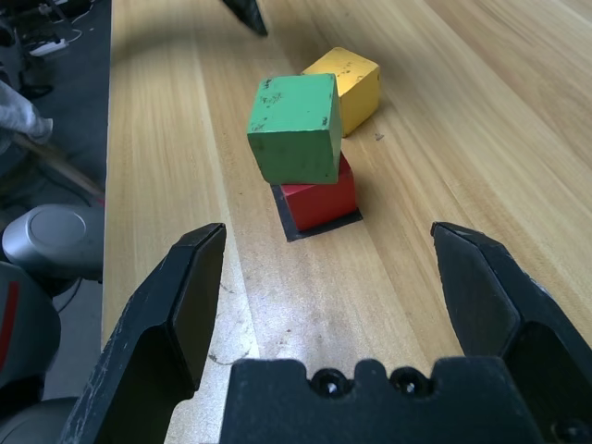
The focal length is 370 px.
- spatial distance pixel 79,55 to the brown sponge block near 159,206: no brown sponge block in view
- the red block observed depth: 21.0 centimetres
- the green block or pixel 73,130 in front: the green block
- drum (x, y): drum not found
- the yellow block observed depth: 23.7 centimetres
